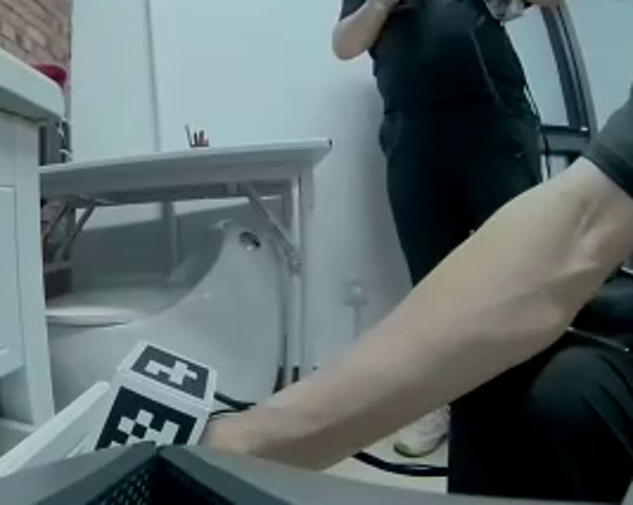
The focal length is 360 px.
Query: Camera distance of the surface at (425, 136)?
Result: 35.6 inches, roughly.
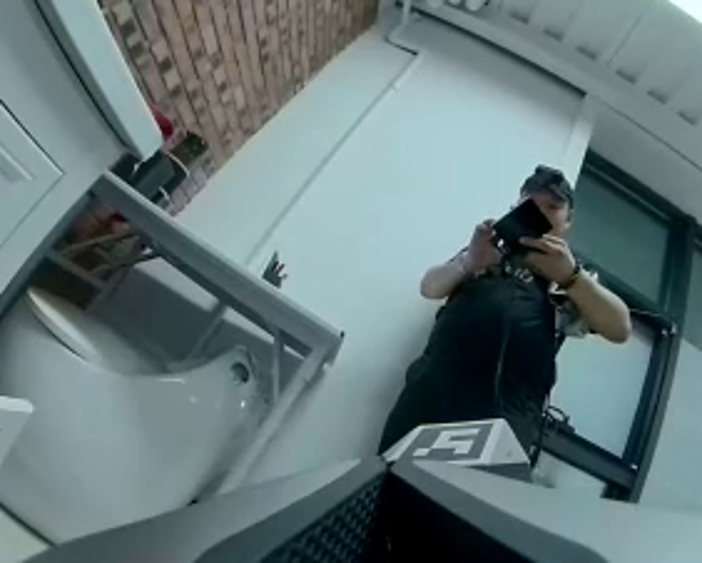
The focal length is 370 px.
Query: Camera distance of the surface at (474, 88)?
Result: 65.8 inches, roughly.
